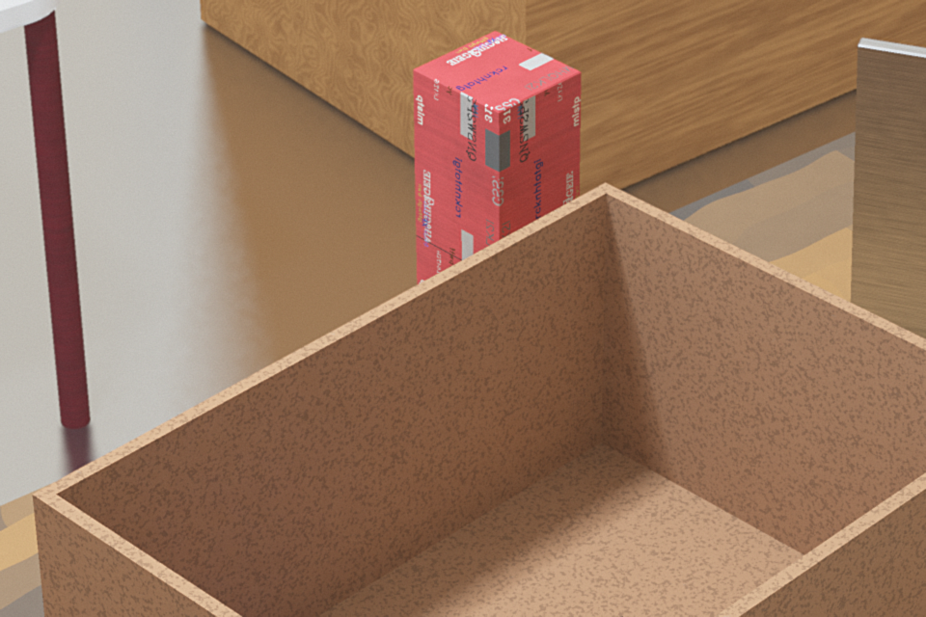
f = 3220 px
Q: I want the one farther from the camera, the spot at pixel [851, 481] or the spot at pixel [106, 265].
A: The spot at pixel [106, 265].
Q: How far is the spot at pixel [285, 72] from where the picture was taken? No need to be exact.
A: 12 feet.
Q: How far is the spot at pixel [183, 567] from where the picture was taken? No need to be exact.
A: 5 feet.
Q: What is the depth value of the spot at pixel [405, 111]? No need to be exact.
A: 11 feet.
